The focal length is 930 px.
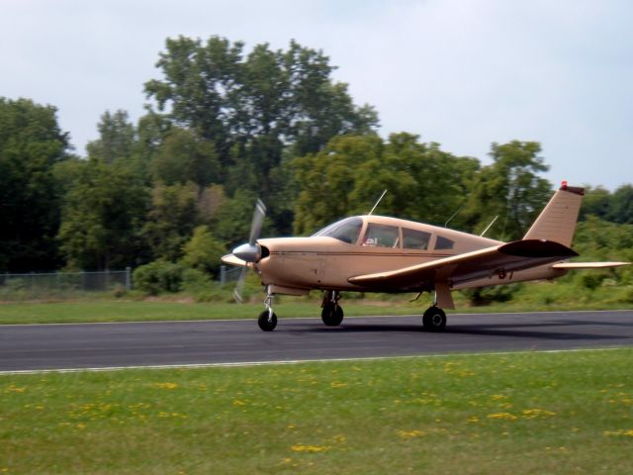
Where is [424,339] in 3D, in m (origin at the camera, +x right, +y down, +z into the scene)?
(2.14, 2.02, 18.39)

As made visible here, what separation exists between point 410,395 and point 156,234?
5178 cm

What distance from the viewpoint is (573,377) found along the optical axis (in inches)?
468

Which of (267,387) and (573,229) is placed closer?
(267,387)

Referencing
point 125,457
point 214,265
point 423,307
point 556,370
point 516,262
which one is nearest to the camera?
point 125,457

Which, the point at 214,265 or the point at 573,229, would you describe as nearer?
the point at 573,229

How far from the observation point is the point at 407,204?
49.6 metres

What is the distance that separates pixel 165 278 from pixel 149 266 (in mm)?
1033

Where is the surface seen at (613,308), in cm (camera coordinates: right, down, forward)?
(917, 218, 2872)

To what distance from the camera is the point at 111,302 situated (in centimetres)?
3778

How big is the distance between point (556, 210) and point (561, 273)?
5.52 ft

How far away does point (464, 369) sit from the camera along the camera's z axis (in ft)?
41.4

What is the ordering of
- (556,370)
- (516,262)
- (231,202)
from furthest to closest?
(231,202) → (516,262) → (556,370)

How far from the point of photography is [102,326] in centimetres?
2294

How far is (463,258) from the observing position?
19.6m

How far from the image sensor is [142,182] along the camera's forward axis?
74812 mm

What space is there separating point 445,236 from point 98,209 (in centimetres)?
4013

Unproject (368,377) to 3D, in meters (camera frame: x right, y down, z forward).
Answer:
(0.66, 1.77, 11.79)

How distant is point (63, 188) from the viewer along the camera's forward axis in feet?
209

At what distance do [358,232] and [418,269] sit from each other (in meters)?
1.77

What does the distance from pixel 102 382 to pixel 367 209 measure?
37.6 metres

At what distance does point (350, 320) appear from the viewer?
2416 centimetres

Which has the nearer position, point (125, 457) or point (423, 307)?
point (125, 457)
